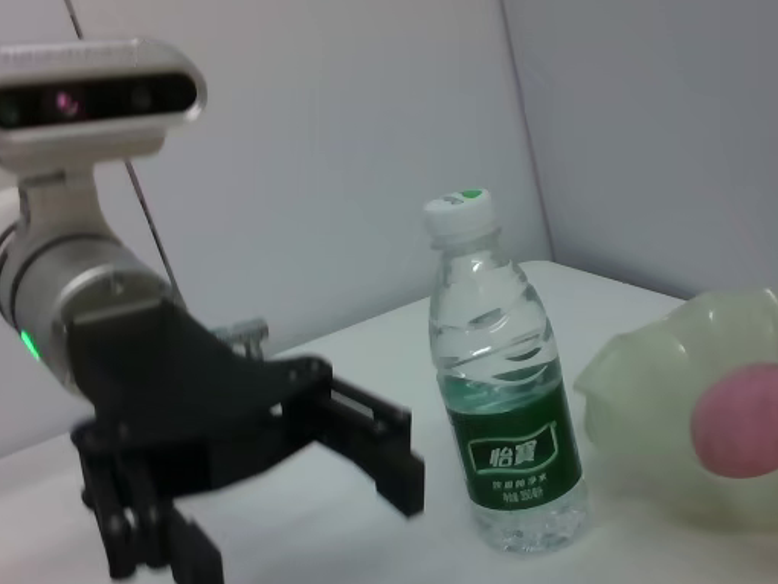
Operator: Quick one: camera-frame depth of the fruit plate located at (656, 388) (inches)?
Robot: Around 21.2 in.
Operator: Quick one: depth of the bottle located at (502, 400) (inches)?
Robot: Around 16.6 in.
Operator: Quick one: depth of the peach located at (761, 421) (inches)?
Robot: Around 16.7 in.
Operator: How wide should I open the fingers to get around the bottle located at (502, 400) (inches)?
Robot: Around 2.3 in.
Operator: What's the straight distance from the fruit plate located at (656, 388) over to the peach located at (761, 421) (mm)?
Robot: Around 117 mm.
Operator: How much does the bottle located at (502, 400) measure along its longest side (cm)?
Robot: Around 18.0 cm.
